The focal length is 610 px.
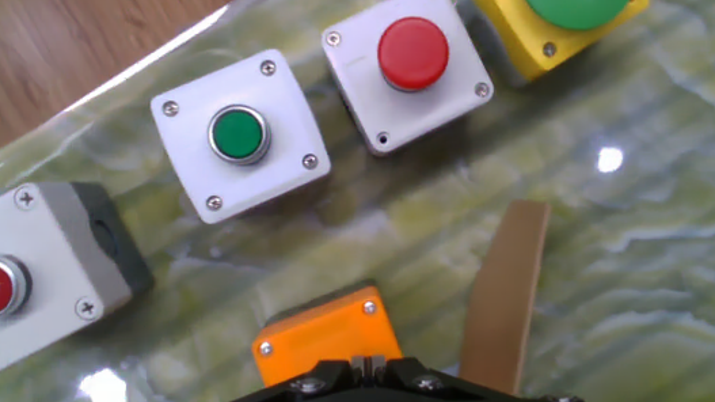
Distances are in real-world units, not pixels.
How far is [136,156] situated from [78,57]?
0.991 meters

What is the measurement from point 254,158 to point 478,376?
16.4 centimetres

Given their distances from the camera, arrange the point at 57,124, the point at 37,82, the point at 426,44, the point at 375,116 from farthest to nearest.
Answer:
the point at 37,82
the point at 57,124
the point at 375,116
the point at 426,44

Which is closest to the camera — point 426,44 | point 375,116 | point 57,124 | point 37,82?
point 426,44

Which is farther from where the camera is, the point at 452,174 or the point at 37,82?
the point at 37,82

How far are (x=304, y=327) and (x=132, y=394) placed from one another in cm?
13.7

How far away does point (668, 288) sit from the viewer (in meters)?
0.387

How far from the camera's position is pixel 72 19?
4.076 feet

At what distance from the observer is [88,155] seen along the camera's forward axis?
38.2cm

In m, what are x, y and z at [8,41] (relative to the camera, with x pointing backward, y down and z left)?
(-1.242, -0.315, 0.689)

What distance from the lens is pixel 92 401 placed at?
1.261ft

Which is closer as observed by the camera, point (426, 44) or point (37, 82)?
point (426, 44)

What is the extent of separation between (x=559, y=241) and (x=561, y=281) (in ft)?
0.085

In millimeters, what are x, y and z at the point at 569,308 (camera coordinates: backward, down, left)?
(-387, 69, -135)

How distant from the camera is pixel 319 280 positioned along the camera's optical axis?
0.385 meters

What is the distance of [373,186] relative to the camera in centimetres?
38.5

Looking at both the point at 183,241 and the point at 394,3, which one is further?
the point at 183,241

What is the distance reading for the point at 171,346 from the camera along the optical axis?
1.261 feet

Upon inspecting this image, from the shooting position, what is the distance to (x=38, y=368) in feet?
1.259

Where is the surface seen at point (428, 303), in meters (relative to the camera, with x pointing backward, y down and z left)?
(-0.386, 0.065, -0.045)

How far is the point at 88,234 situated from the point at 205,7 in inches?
40.00

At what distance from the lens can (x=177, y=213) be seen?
1.259 feet

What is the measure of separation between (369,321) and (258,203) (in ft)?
0.278
